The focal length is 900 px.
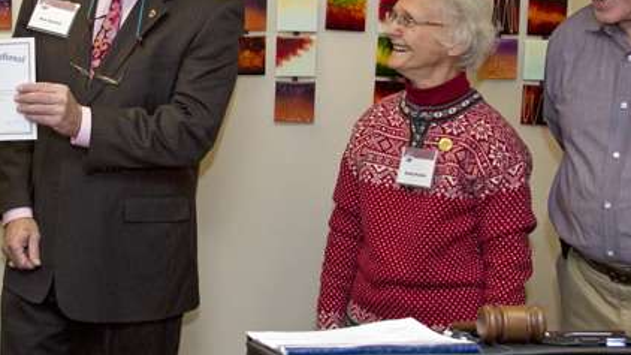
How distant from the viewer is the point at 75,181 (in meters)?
2.42

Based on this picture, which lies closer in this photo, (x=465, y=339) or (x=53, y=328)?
(x=465, y=339)

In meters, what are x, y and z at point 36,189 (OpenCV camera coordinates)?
(-0.79, 0.03, 2.53)

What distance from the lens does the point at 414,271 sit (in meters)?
2.44

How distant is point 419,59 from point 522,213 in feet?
1.66

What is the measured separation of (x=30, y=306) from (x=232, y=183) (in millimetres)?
883

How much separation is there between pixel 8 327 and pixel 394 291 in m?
1.12

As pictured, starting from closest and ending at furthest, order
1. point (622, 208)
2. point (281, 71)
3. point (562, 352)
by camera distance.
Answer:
1. point (562, 352)
2. point (622, 208)
3. point (281, 71)

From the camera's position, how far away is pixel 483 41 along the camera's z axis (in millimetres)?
2578

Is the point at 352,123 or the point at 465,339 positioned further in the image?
the point at 352,123

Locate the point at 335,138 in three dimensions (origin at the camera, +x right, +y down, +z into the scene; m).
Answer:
(0.07, -0.14, 3.17)

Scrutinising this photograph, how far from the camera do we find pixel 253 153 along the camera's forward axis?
315 cm

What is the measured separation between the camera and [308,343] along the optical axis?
4.72ft

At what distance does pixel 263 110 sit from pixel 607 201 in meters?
1.22

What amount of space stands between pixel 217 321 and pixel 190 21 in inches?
46.4

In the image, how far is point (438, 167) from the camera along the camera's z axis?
2.44 meters

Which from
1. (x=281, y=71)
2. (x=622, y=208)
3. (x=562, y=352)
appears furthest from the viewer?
(x=281, y=71)

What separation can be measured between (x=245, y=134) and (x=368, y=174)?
76cm

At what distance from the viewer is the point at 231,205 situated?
10.4 ft

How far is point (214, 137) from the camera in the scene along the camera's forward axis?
2.49 meters

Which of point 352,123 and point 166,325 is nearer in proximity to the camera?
point 166,325

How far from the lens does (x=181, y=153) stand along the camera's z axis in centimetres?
241

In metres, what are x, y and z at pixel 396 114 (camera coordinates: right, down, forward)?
(0.23, -0.18, 2.57)
